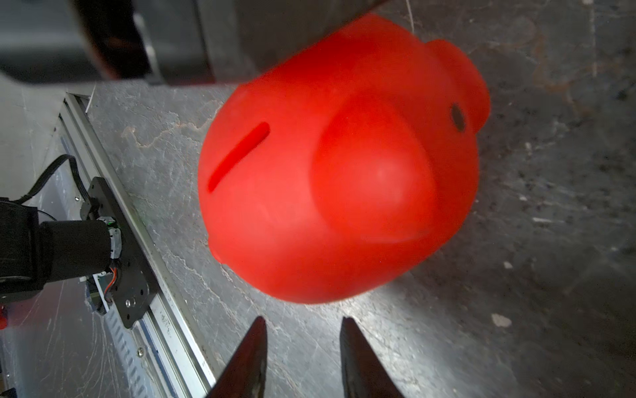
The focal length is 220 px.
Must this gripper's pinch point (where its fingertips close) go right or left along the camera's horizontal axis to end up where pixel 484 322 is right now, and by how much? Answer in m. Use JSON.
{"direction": "right", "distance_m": 0.096}

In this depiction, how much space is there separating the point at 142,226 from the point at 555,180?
1.213 feet

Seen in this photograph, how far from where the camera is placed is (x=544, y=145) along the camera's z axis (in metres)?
0.113

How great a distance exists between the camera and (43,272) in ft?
0.768

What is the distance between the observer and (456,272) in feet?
0.418

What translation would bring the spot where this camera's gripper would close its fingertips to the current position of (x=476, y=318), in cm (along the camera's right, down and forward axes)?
(9.3, 1.1, 2.7)

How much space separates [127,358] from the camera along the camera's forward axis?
0.270 metres

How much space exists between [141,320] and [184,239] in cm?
11.8

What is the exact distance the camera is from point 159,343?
0.804 ft

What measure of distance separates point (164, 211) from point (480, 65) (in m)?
0.305

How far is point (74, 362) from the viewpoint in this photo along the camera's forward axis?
335 millimetres

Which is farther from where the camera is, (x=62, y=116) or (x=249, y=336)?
(x=62, y=116)

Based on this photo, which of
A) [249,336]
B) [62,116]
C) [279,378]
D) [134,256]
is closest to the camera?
[249,336]

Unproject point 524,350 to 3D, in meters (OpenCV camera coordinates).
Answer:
(0.111, 0.071, 0.113)

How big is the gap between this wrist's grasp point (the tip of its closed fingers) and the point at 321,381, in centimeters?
9.8

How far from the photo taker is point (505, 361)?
11.6 centimetres

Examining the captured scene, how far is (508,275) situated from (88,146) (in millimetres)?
523

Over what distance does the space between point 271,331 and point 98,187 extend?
1.024 feet

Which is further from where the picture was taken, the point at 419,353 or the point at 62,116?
the point at 62,116

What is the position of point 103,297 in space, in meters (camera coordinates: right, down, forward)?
(-0.257, 0.116, 0.283)

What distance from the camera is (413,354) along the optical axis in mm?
135

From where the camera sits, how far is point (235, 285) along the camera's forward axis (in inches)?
7.93

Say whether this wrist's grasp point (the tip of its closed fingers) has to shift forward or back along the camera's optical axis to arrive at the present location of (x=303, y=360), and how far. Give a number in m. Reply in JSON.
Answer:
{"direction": "forward", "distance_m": 0.072}

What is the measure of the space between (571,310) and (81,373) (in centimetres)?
53.6

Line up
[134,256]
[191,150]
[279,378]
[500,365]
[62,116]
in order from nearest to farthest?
[500,365] → [279,378] → [191,150] → [134,256] → [62,116]

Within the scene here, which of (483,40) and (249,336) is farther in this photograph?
(483,40)

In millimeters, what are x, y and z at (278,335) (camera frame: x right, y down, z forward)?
(-22, 101, 178)
